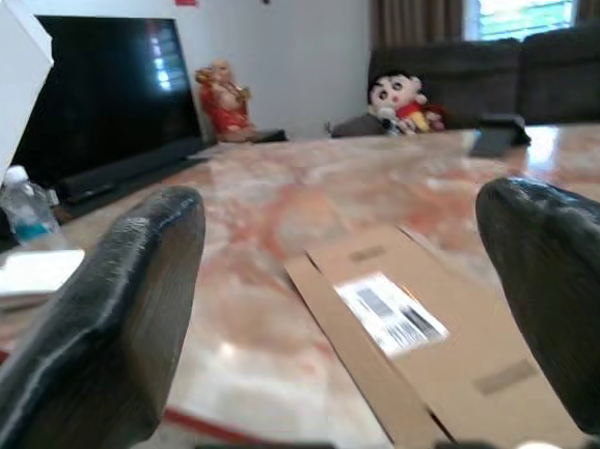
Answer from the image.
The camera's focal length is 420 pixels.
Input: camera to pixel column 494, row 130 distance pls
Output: approx. 735 mm
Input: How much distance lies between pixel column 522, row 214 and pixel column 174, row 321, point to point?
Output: approx. 69 mm
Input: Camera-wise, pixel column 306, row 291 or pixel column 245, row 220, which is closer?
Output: pixel column 306, row 291
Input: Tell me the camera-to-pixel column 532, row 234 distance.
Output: approx. 78 mm
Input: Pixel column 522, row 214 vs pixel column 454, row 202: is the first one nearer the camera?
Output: yep
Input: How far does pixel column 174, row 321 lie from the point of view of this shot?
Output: approx. 79 mm
